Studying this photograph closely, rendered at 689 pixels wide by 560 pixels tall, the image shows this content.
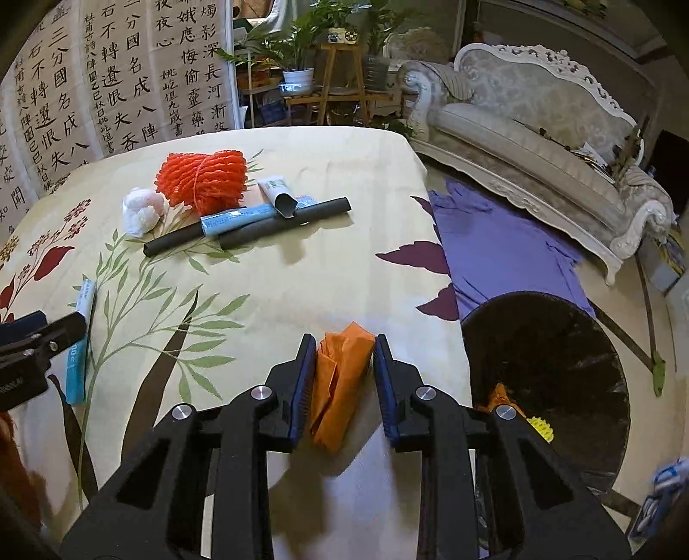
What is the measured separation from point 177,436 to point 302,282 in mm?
109

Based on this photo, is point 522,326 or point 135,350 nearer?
point 135,350

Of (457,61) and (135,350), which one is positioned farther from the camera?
(457,61)

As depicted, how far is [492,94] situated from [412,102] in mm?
642

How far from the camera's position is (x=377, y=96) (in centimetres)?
111.4

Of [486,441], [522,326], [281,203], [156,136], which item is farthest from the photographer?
[156,136]

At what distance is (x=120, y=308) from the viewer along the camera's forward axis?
13.2 centimetres

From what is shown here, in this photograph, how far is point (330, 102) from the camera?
1.15 metres

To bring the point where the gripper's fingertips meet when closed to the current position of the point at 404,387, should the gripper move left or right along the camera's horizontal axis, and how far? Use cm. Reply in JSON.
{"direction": "right", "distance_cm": 1.9}

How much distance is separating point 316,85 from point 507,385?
1.39m

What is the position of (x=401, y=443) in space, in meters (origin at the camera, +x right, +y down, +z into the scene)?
(0.016, 0.048, 0.065)

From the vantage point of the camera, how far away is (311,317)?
0.451 feet

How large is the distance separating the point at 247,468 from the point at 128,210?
0.735ft

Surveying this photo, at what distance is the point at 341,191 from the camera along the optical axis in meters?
0.22

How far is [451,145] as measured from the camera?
1.35 m

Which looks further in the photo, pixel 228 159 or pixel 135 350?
pixel 228 159

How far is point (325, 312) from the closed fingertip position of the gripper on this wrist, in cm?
2.4

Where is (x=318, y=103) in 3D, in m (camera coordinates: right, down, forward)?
(-0.130, -0.846, 1.086)

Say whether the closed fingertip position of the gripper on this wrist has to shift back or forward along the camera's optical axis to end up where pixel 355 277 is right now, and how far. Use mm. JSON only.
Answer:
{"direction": "forward", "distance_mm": 26}

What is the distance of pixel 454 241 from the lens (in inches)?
43.67

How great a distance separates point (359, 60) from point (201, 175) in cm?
125.8

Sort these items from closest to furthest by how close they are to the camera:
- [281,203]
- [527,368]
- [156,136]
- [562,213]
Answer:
[281,203], [527,368], [156,136], [562,213]

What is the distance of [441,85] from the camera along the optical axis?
1.18m

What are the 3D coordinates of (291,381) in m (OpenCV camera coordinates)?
(-0.019, 0.036, 0.086)

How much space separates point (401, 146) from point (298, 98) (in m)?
1.05

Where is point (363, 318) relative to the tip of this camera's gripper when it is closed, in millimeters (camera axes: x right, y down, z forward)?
(8, -16, 8)

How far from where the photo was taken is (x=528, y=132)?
41.28 inches
